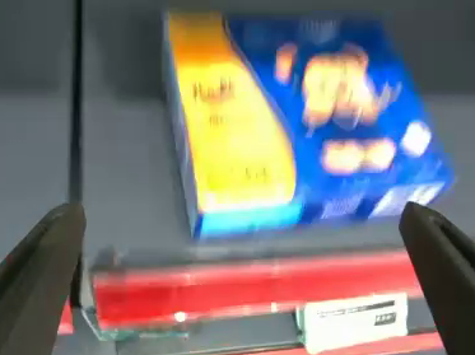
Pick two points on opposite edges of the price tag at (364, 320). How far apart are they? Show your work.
Real size ≈ 18.3 cm
Opposite edges: (298, 330), (408, 315)
Size in the image = sqrt((408 - 298)^2 + (330 - 315)^2) = 111 px
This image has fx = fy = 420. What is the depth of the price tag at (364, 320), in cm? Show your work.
Depth = focal length * real size / size in the image = 420 * 18.3 / 111 = 69.2 cm
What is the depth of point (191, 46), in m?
0.266
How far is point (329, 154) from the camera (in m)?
0.246
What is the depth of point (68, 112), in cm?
29.3
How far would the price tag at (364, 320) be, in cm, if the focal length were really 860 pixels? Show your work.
Depth = focal length * real size / size in the image = 860 * 18.3 / 111 = 141.8 cm
